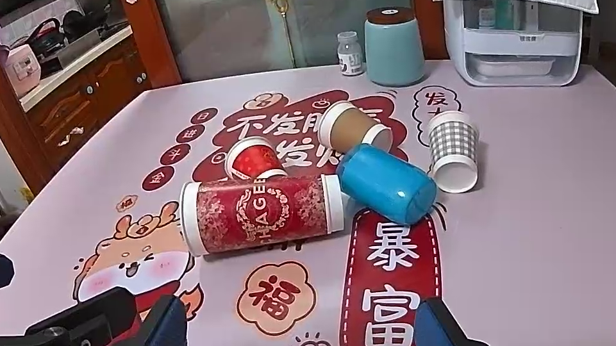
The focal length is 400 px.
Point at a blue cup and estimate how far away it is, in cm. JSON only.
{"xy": [380, 180], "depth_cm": 42.9}
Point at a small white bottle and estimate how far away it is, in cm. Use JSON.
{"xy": [352, 61], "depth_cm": 76.8}
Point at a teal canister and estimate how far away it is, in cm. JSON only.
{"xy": [395, 59], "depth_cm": 67.9}
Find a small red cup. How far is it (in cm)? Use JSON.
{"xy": [252, 157], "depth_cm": 49.7}
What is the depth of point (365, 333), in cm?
34.7
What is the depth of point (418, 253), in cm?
40.7
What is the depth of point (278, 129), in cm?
66.8
